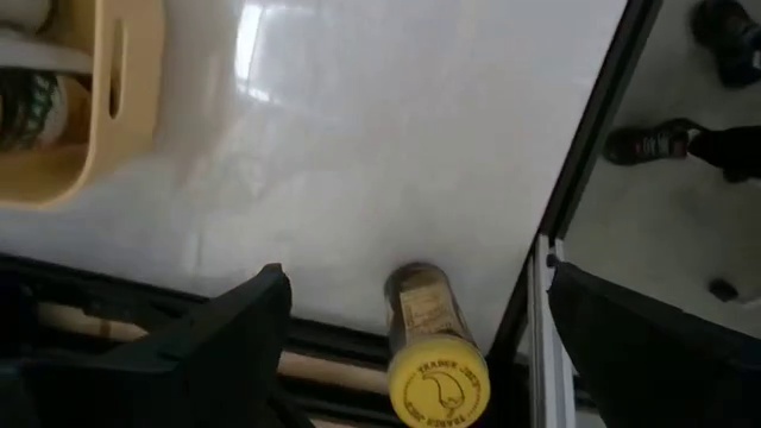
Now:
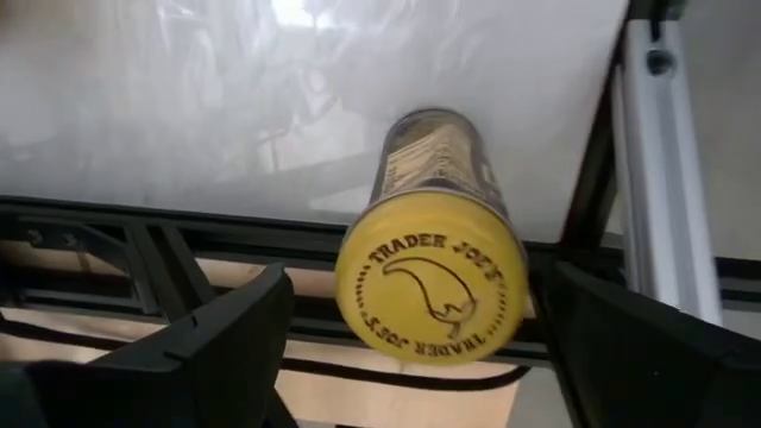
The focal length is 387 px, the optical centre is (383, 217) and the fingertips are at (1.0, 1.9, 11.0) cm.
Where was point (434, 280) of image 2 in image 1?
[446, 384]
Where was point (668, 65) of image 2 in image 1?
[556, 264]
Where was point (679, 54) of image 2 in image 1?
[561, 260]
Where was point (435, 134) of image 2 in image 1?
[433, 288]
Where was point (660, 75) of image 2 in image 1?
[551, 268]
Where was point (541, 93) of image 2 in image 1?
[491, 261]
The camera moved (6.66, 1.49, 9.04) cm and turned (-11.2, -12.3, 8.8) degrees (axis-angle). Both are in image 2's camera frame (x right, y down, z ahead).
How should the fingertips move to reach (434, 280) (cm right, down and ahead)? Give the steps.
Match in image 1: (446, 384)
Lens distortion: small
Without the rotation = (446, 384) rotated by (11.2, 12.3, -8.8) degrees = (549, 290)
Disparity in x = 549 − 434 = 115 px
Pixels from centre = 549 − 383 = 166 px
Depth = (focal length × move right − pixels from centre × move ahead) / disparity = (387 × 6.66 − 166 × 9.04) / 115 = (2577.42 − 1500.64) / 115 = 1076.78 / 115 = 9.4 cm
Right of the camera = (x − centre x) × depth / focal length = (434 − 383) × 9.4 / 387 = 1.2 cm
Down from the camera = (y − centre y) × depth / focal length = (280 − 217) × 9.4 / 387 = 1.5 cm
From the fingertips = (right, down, depth) − fingertips = (1.2, 1.5, 9.4) − (1.0, 1.9, 11.0) = (0.2, -0.4, -1.6) cm
If I closed now, would that point be between the fingertips? yes
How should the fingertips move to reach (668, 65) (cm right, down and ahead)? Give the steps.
Match in image 1: (556, 264)
Lens distortion: small
Without the rotation = (556, 264) rotated by (11.2, 12.3, -8.8) degrees = (669, 151)
Disparity in y = 151 − 65 = 86 px
Pixels from centre = 151 − 217 = -66 px
Depth = (focal length × move down − pixels from centre × move ahead) / disparity = (387 × 1.49 − (-66) × 9.04) / 86 = (576.63 − (-596.64)) / 86 = 1173.27 / 86 = 13.6 cm
Right of the camera ≈ 10.2 cm
Down from the camera ≈ -5.4 cm
From the fingertips = (right, down, depth) − fingertips = (10.2, -5.4, 13.6) − (1.0, 1.9, 11.0) = (9.2, -7.3, 2.6) cm
If I closed now, would that point be between the fingertips? no
